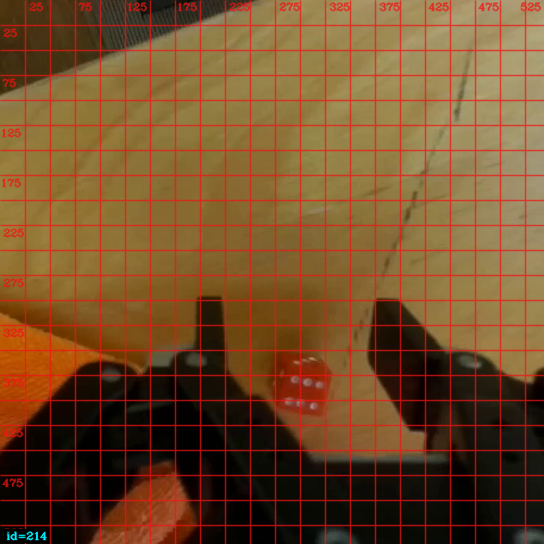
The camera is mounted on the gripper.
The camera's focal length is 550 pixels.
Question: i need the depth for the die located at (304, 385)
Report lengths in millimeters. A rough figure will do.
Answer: The die located at (304, 385) sits about 169 mm away.

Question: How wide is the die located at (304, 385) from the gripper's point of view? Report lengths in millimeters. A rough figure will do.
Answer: I'd say 18 mm.

